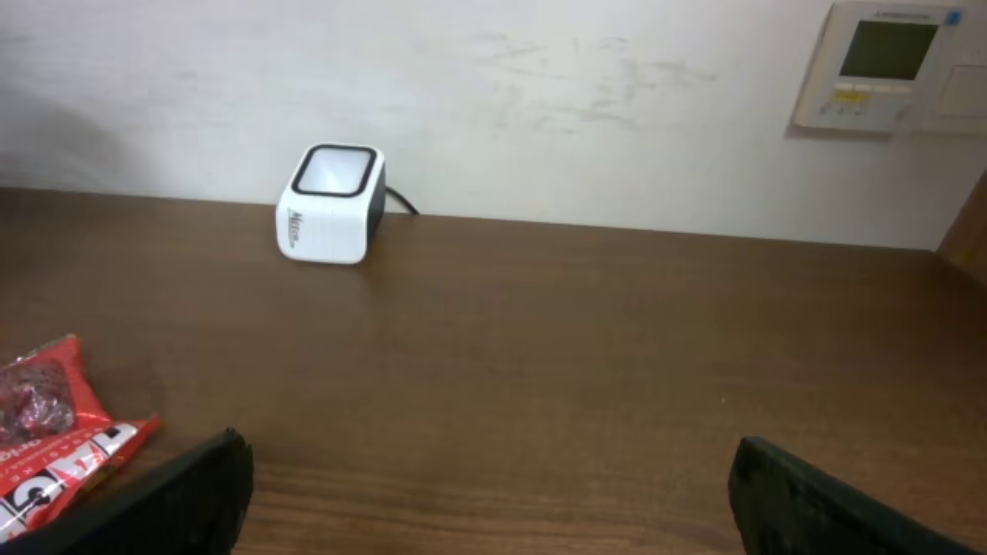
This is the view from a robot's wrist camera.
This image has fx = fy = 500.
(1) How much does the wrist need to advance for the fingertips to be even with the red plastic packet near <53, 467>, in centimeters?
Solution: 11.0 centimeters ahead.
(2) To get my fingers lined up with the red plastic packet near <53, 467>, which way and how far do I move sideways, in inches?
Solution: Just about 8.5 inches left.
